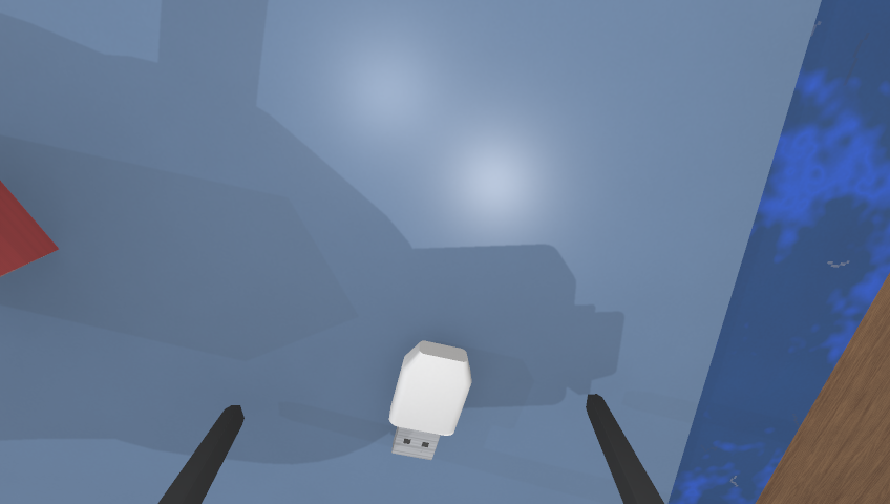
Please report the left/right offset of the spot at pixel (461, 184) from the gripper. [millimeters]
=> 12 millimeters right
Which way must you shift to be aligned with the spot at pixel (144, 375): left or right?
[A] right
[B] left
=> B
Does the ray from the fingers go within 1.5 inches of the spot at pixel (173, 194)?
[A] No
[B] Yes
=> A
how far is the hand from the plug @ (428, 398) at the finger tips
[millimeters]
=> 8 millimeters
